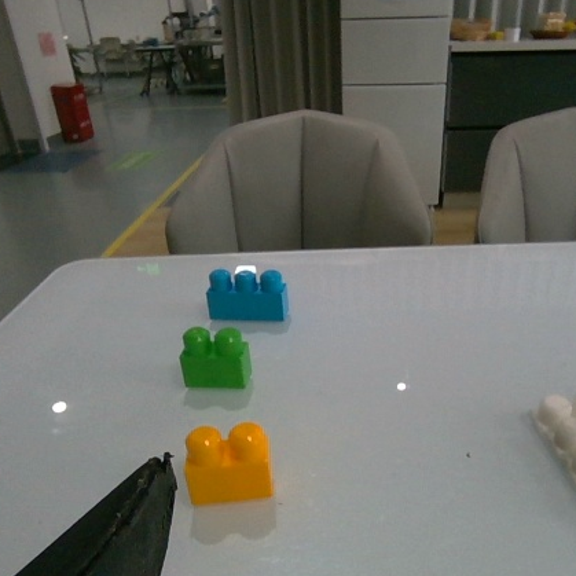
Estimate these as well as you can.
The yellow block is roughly 6.4 centimetres across.
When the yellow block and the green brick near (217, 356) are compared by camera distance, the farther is the green brick.
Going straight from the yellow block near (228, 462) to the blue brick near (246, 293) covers 29.3 centimetres.
